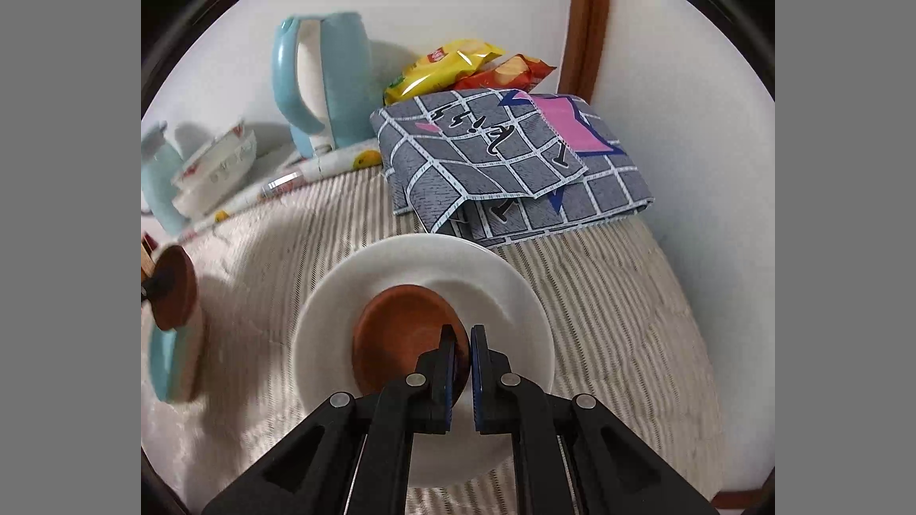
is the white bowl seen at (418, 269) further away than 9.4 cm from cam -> yes
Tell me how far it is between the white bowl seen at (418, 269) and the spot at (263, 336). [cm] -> Straight line: 15.7 cm.
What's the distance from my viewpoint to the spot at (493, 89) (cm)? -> The spot at (493, 89) sits about 21.1 cm away.
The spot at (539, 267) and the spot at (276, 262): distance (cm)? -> The distance is about 24.4 cm.
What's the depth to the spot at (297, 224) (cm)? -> About 21.4 cm.
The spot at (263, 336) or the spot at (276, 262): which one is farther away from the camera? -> It's the spot at (276, 262).
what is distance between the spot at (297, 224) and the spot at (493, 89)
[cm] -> Around 25.7 cm.
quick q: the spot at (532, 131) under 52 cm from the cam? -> yes
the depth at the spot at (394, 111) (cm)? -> Estimated at 19.9 cm.
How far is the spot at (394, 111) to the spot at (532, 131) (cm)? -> That's roughly 14.1 cm.
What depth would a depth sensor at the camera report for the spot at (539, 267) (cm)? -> I'd say 18.8 cm.
